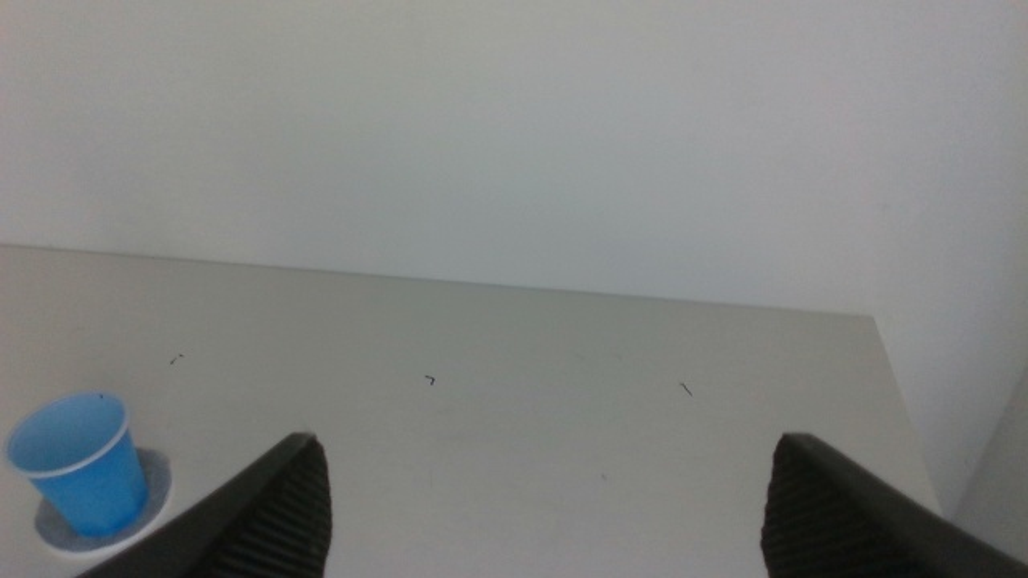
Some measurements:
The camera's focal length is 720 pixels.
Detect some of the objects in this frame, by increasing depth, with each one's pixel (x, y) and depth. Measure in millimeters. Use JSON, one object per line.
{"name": "blue plastic cup", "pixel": [77, 450], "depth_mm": 464}
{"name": "gray round coaster", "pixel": [50, 525], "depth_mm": 485}

